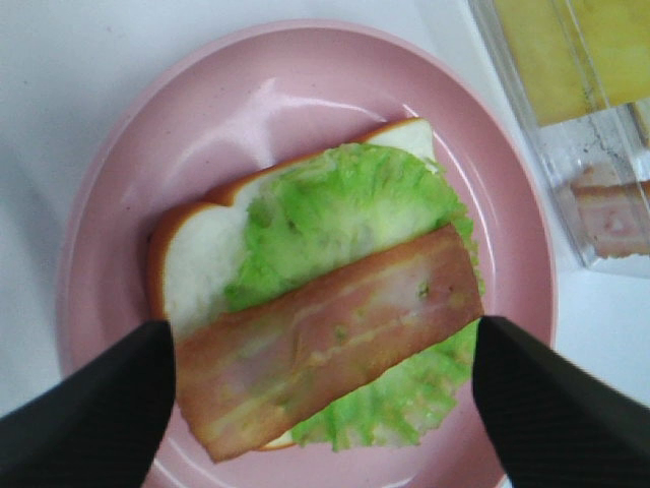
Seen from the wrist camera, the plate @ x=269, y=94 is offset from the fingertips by 0.020 metres left.
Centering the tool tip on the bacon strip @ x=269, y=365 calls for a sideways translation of 0.017 metres left.
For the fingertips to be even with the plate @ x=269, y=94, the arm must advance 0.101 metres.
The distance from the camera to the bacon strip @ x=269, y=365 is 0.167 metres.
